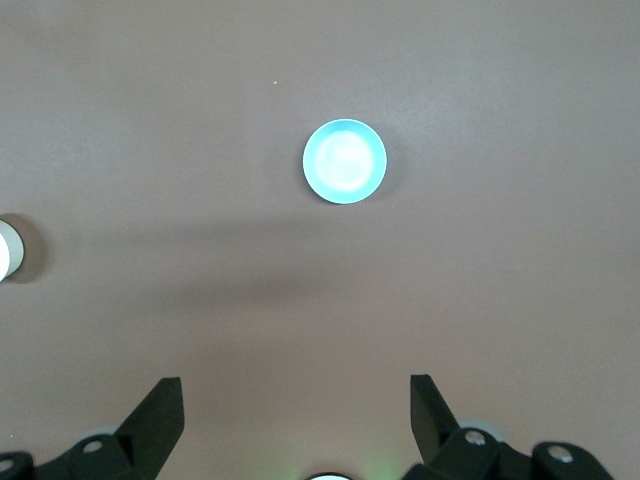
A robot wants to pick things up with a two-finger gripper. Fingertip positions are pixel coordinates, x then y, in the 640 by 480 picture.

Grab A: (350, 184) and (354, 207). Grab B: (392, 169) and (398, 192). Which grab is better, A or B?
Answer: A

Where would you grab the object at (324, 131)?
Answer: [[351, 183], [358, 206]]

